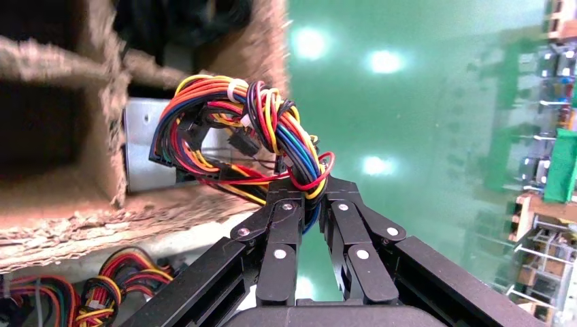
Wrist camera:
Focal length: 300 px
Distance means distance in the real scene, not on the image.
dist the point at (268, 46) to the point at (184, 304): 0.190 metres.
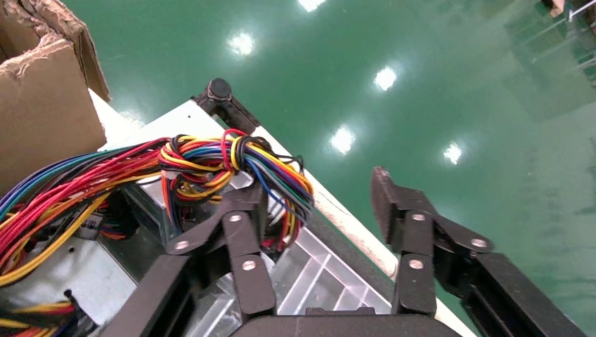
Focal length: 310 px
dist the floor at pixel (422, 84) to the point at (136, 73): 1.647 metres.
